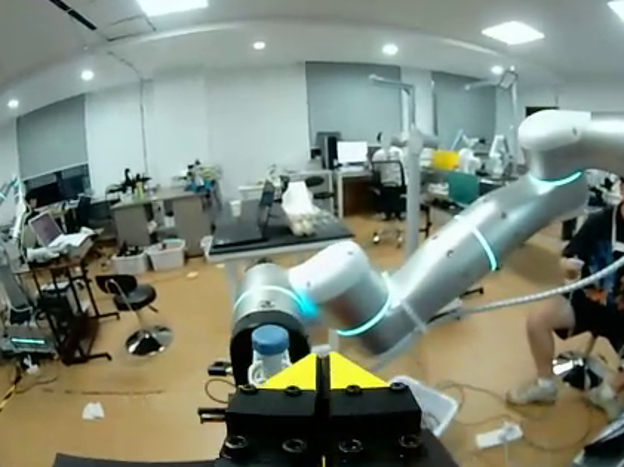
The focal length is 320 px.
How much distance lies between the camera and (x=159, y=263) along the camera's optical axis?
303.9cm

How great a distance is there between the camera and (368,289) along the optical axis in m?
0.402

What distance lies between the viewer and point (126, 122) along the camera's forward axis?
414.5 cm

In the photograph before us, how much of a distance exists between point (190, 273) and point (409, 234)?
7.071ft

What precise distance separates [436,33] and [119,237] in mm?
4548

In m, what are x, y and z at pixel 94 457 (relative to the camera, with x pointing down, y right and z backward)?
(1.053, -1.045, -0.928)

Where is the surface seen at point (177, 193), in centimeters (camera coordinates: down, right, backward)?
(-46.8, -157.1, -341.6)

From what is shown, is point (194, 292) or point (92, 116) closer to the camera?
point (194, 292)

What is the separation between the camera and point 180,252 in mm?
3075

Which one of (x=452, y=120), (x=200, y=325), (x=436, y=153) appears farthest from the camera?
(x=452, y=120)

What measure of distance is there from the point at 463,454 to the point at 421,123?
5.444 meters

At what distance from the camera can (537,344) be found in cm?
112.5

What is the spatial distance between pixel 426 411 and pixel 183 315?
6.249 ft

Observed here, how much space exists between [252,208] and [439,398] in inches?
65.00

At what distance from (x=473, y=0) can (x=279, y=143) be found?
348.8cm

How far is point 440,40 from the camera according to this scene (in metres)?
3.238

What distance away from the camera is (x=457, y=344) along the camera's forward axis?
68.05 inches

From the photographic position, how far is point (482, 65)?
420.2 centimetres

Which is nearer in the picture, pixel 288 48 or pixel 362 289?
pixel 362 289

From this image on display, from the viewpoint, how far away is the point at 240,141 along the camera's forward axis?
460.3cm

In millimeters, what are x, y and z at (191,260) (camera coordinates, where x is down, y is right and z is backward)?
(299, -1355, -3369)

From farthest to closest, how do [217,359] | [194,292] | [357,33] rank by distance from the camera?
1. [357,33]
2. [194,292]
3. [217,359]

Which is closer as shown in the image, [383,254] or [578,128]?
[578,128]
